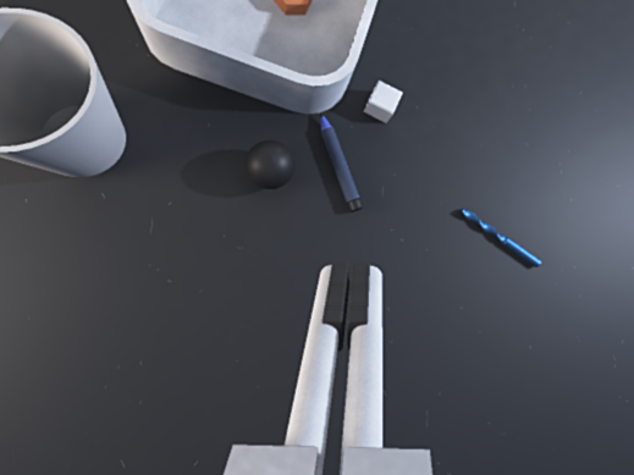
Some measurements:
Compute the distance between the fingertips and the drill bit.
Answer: 26.2 cm
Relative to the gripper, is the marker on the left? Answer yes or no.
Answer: yes
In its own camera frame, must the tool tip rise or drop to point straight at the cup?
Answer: up
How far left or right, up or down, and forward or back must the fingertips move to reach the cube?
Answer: right by 1.3 cm, then up by 1.1 cm, then forward by 23.8 cm
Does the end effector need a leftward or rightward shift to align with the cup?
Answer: left
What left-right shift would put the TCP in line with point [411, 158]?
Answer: right by 4.0 cm
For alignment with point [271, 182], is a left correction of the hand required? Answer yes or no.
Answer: yes
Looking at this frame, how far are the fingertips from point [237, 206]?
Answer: 21.2 cm
